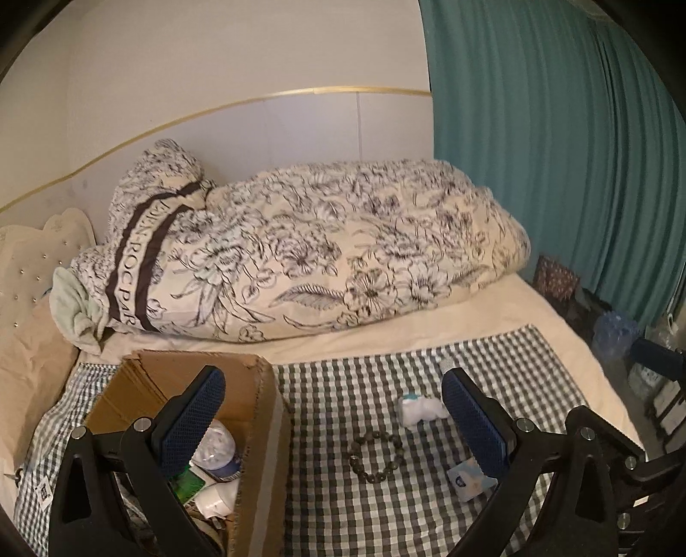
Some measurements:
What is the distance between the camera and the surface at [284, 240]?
20.1 inches
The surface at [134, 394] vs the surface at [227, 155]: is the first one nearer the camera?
yes
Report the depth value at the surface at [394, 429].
13.4 inches
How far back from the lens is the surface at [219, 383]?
4.0 inches
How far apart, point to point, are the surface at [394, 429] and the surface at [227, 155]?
47.1 inches
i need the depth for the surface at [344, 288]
19.4 inches
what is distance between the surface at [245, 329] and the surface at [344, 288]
7.9 inches
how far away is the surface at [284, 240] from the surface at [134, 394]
15.3 inches
